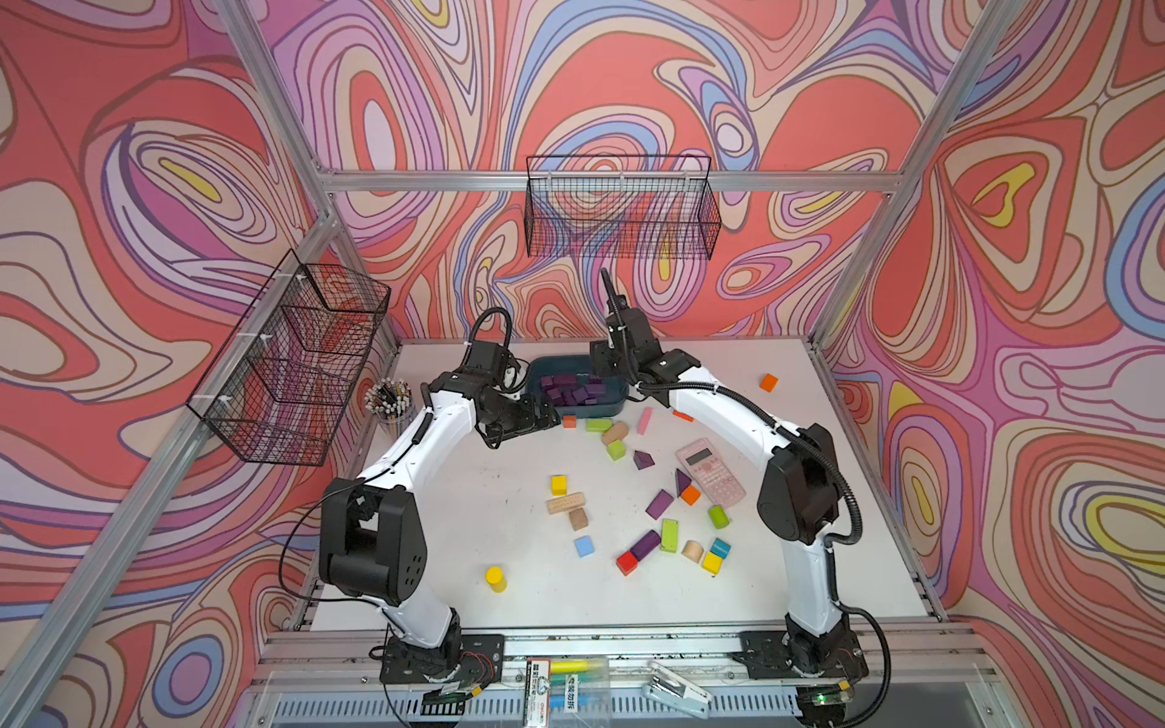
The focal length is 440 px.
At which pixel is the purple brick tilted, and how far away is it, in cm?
(570, 398), 107.3 cm
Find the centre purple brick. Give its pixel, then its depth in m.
(662, 501), 0.926 m
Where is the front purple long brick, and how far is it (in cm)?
(651, 539), 86.1 cm
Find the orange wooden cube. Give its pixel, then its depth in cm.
(768, 383), 111.7 cm
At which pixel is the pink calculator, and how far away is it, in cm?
(700, 458), 97.7 cm
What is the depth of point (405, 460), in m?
0.50
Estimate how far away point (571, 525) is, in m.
0.89
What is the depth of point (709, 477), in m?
0.95
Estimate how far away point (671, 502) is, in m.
0.93
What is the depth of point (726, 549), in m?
0.84
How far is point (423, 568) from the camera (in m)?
0.51
